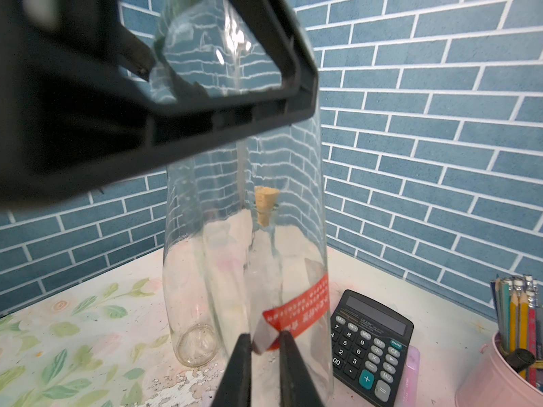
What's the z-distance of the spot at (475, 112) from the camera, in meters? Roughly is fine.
0.45 meters from the camera.
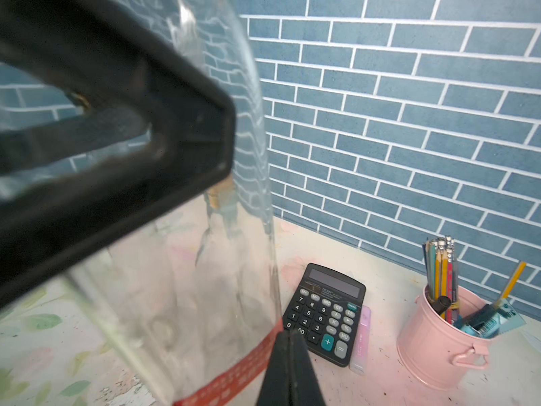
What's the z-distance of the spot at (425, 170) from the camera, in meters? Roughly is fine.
0.49 meters from the camera.
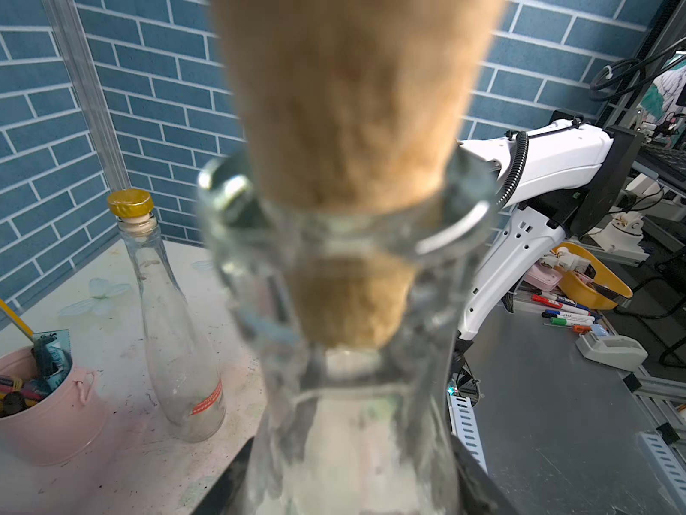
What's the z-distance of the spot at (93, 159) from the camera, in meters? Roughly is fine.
0.67 meters from the camera.
